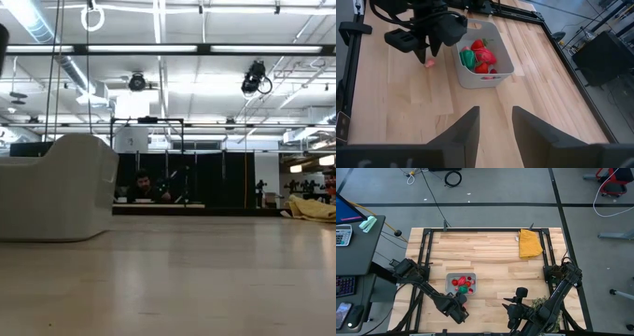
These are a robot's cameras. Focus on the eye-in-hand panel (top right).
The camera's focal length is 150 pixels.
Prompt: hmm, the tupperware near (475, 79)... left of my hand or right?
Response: My answer: left.

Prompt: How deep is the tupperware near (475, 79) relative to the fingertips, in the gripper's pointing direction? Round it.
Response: Around 25 cm forward.

